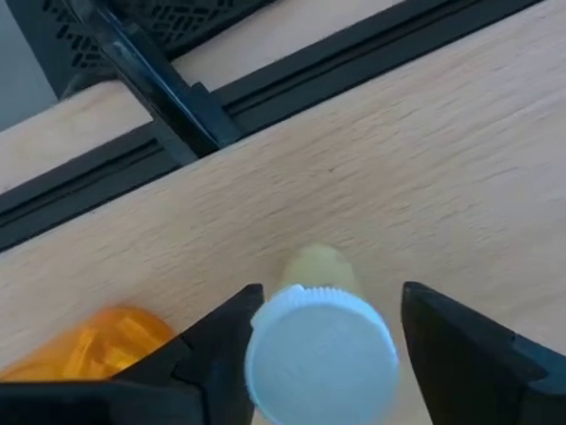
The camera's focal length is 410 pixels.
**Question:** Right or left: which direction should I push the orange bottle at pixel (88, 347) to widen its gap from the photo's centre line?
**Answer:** left

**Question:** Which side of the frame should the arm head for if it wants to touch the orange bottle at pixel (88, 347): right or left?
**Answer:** left

